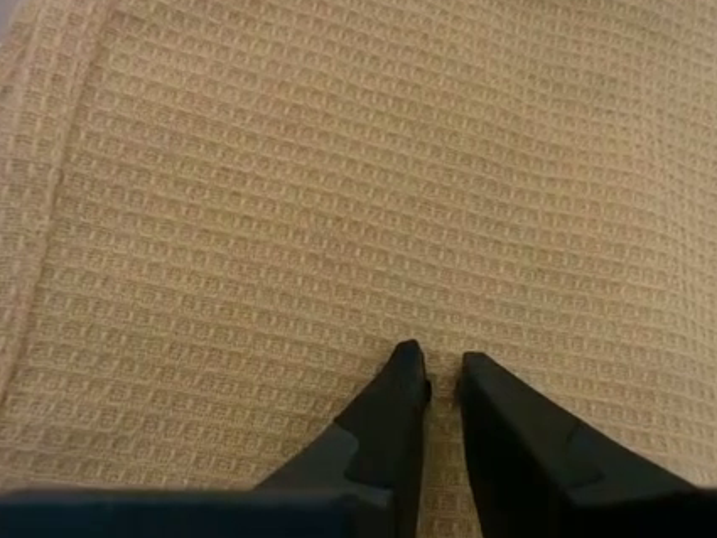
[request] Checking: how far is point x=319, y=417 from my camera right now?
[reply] Approximately 10.1 cm.
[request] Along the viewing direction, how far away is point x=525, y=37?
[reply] Roughly 12.1 cm.
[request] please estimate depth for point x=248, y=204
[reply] I'd estimate 10.8 cm.
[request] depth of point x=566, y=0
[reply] Around 12.3 cm.
